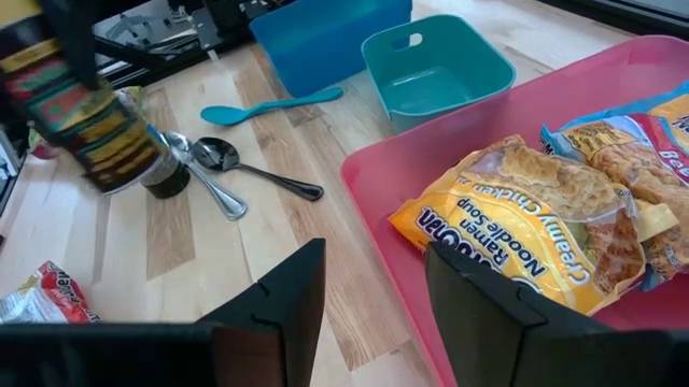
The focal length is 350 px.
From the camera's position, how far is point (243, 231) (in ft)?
1.04

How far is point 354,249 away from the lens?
275 millimetres

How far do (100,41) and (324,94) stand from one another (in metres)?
0.36

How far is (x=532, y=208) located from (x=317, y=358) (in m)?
0.16

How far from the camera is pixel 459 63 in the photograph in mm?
365

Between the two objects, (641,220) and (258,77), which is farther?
(258,77)

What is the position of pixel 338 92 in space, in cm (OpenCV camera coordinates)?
(-0.7, -12.3, 41.7)

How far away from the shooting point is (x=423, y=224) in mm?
241

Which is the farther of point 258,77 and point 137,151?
point 258,77

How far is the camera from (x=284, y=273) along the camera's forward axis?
0.08 meters

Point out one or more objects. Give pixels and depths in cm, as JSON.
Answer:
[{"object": "tray", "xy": [474, 127], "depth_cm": 26.3}, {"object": "spoons", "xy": [221, 156], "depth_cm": 37.4}]

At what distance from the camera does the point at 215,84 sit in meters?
0.52

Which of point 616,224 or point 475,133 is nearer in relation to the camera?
point 616,224

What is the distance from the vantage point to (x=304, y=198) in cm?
32.4

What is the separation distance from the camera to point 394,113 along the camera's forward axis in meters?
0.28

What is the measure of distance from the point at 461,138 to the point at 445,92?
126 mm

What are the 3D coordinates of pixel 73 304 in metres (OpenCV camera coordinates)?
(-0.211, 0.084, 0.272)

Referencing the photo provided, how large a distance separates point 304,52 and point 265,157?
5.04 inches
